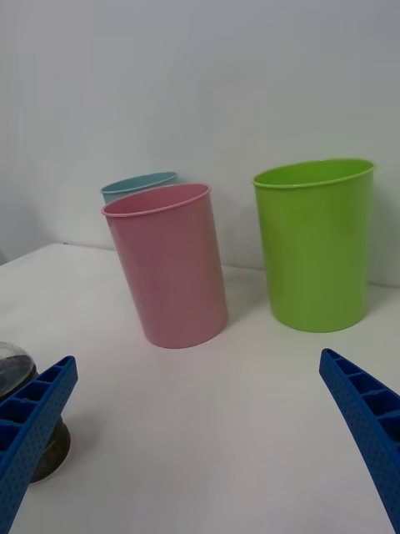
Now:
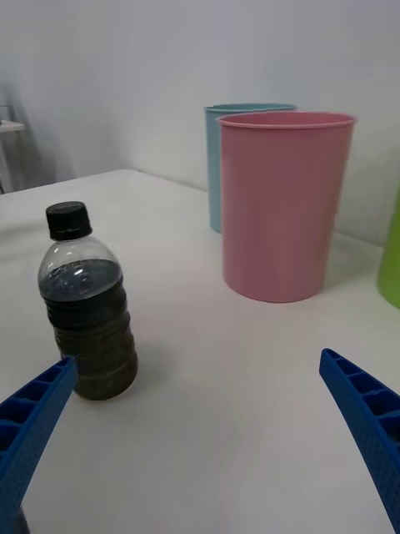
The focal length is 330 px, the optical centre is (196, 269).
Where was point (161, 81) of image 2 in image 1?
[64, 163]
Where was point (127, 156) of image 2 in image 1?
[49, 232]
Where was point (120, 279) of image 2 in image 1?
[32, 368]
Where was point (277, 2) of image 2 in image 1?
[143, 95]
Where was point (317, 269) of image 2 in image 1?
[216, 310]
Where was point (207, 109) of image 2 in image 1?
[102, 192]
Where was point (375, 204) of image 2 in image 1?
[261, 239]
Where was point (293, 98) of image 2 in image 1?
[176, 166]
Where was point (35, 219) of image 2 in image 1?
out of view
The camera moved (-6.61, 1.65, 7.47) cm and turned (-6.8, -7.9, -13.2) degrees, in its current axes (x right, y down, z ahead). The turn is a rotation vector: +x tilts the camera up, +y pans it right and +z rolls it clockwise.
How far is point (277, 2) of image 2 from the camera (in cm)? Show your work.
Match in image 1: (143, 95)
Lens distortion: too large to triangulate
Depth ≈ 56.3 cm
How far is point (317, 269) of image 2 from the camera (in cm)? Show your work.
Match in image 1: (216, 310)
Lens distortion: small
Corrected for the turn = (216, 310) rotated by (6.8, 7.9, 13.2) degrees = (256, 280)
Parallax in x = 256 − 317 = -61 px
Pixels from centre = 256 − 196 = 60 px
Depth = (focal length × move right − pixels from centre × move ahead) ÷ parallax = (330 × (-6.61) − 60 × 7.47) ÷ (-61) = (-2181.3 − 448.2) ÷ (-61) = -2629.5 ÷ (-61) = 43.1 cm
